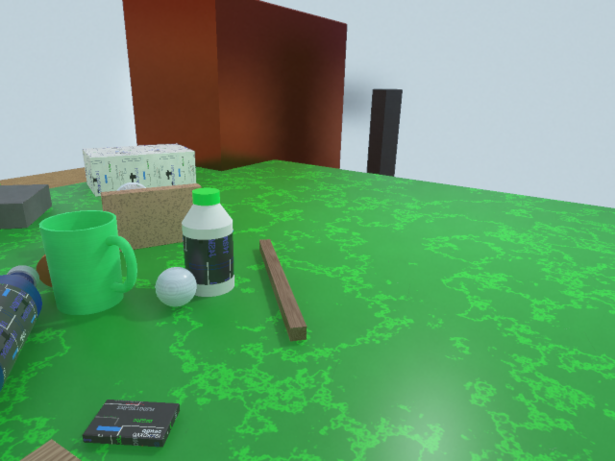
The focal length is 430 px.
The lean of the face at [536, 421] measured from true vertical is 90°.
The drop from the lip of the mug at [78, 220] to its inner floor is 3 inches.
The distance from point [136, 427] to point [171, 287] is 7 inches.
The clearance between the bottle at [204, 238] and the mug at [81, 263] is 2 inches.
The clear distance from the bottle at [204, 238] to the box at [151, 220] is 5 inches.
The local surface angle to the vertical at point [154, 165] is 0°.
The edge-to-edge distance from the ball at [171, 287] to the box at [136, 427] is 5 inches.
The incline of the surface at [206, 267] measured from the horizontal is 90°.
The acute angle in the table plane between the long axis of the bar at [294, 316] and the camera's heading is 14°.
